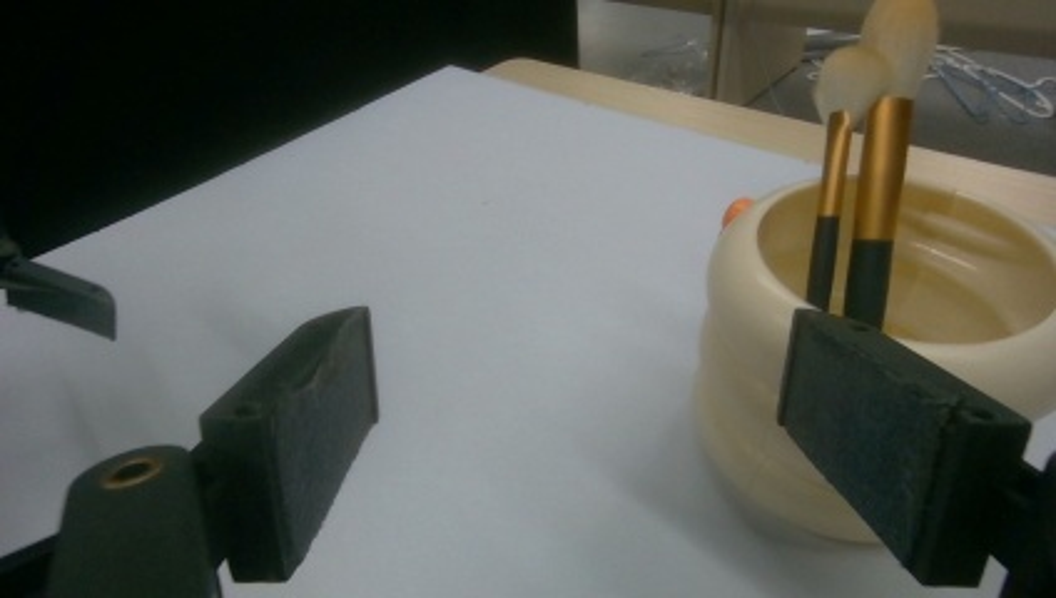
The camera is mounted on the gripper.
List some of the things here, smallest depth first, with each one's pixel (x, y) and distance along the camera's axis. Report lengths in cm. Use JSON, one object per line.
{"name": "makeup brush", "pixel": [905, 33], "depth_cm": 16.4}
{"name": "makeup brush", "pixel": [853, 78], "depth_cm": 17.4}
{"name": "cream ceramic pot", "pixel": [972, 292], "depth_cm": 18.4}
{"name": "white cable", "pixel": [1014, 95], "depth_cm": 170.7}

